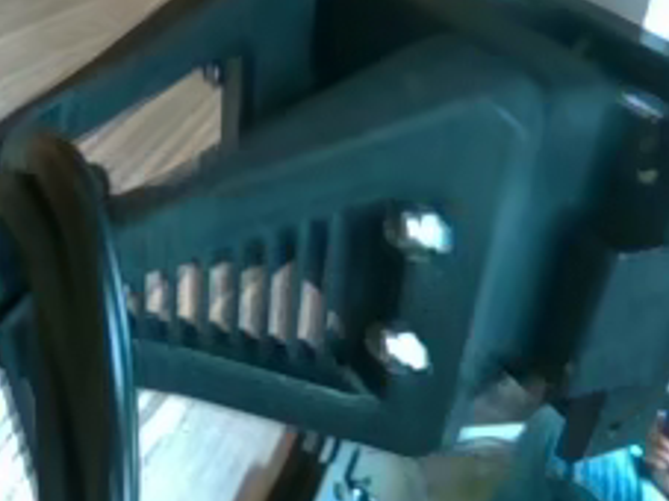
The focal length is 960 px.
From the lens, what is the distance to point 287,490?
478 millimetres

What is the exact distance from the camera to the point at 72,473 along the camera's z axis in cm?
7.9

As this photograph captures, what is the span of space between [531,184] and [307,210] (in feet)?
0.105

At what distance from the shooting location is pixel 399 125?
0.135 meters

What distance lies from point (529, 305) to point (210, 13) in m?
0.071

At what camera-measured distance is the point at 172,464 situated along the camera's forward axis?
0.395m

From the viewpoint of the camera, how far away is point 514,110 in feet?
0.451

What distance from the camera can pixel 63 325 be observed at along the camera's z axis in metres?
0.084

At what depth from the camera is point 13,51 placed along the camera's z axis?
1.105 feet

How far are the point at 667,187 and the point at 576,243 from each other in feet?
0.052

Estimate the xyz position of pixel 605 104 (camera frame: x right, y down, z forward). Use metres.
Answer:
(0.036, -0.020, 0.145)

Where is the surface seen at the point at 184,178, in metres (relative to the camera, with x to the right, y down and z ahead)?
(-0.021, -0.010, 0.134)

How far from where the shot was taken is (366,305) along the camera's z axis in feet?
0.507

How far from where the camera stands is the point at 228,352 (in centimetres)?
14.9

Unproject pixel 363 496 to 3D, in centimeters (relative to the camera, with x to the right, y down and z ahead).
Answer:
(1.3, 12.6, 49.9)

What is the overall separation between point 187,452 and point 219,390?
0.267m

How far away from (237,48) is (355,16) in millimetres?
21
